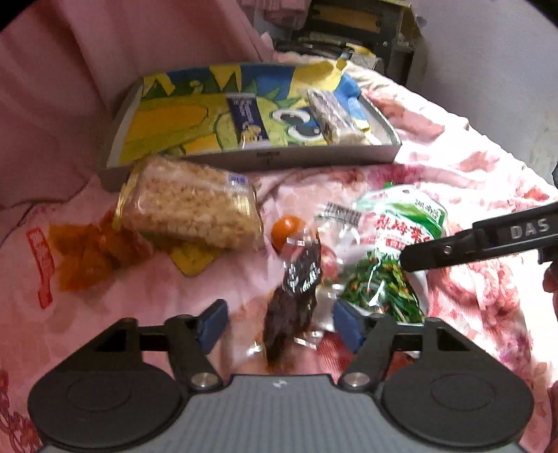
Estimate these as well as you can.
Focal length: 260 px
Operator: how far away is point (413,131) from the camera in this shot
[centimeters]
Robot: 37.4 cm
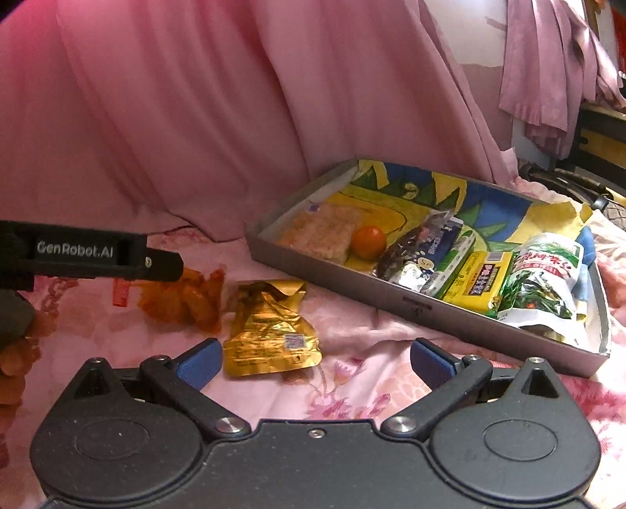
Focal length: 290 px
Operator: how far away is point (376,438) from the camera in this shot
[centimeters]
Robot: 5.3 cm
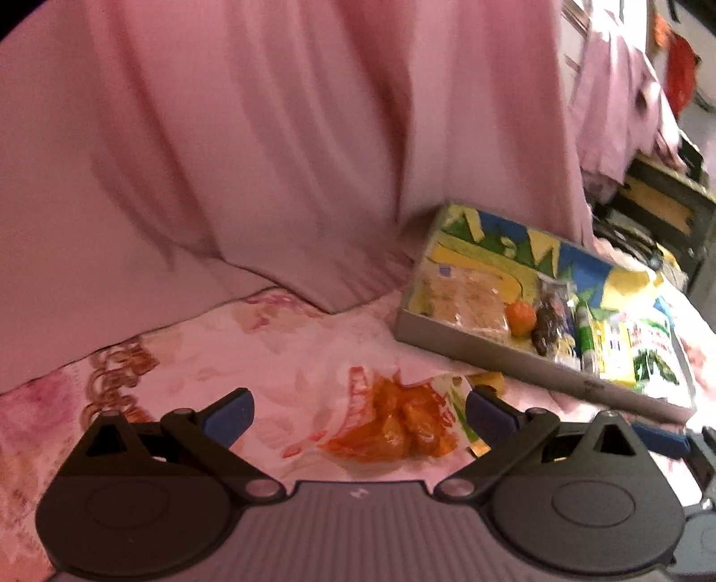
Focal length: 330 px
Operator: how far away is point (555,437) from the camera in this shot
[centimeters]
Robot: 7.9 cm
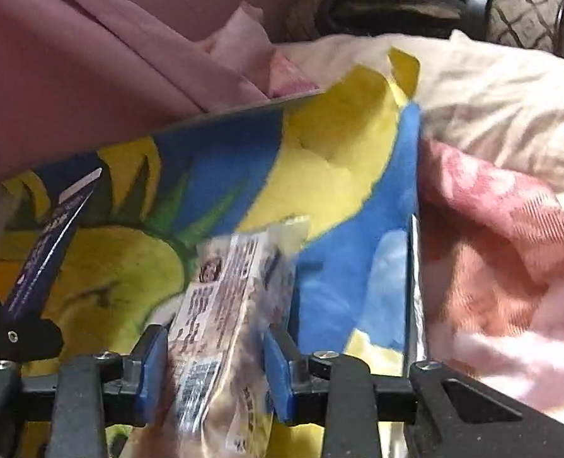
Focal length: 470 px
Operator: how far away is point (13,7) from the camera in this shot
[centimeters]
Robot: 25.7 cm
